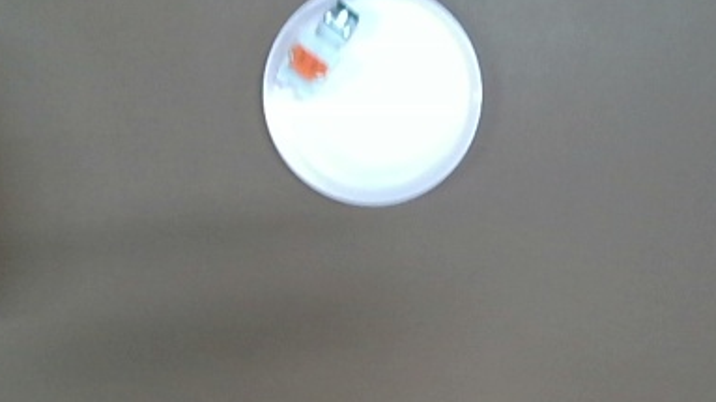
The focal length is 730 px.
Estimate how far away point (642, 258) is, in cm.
65.0
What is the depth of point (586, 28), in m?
0.617
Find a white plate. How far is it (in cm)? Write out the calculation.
Location: (378, 133)
Edge pixels: (264, 93), (481, 93)
Size in the image = 481 - 264 = 217 px
True size ≈ 18.3 cm
Depth = focal length × true size / size in the image = 730 × 18.3 / 217 = 61.6 cm
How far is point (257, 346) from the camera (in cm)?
65.8
